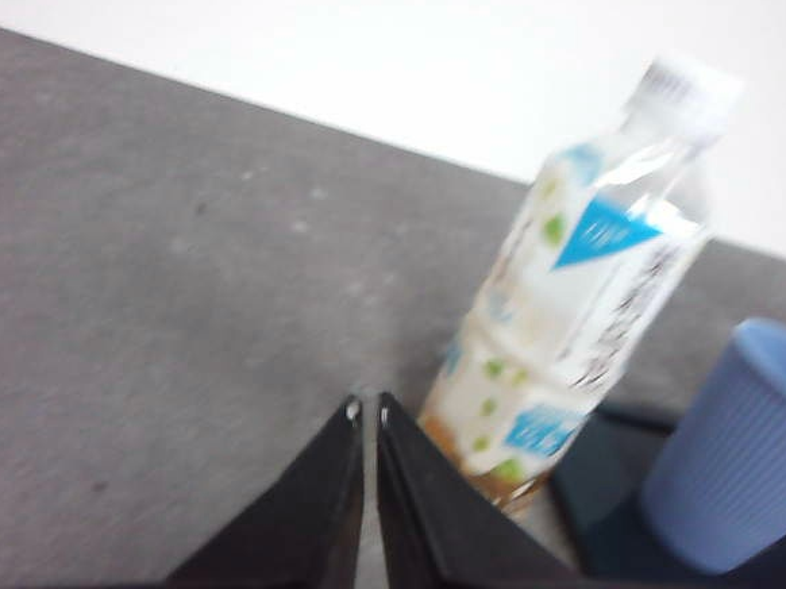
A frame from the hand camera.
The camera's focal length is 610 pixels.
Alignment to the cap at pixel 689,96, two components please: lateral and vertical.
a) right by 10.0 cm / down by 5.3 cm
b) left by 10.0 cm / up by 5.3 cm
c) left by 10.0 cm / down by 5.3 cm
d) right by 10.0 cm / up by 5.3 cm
d)
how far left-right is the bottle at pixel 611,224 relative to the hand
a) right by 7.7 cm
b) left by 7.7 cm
a)
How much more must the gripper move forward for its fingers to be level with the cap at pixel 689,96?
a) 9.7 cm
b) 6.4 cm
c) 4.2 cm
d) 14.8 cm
a)
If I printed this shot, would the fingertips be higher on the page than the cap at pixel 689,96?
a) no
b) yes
a)
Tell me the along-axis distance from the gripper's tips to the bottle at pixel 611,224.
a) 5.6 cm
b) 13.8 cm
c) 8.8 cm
c)
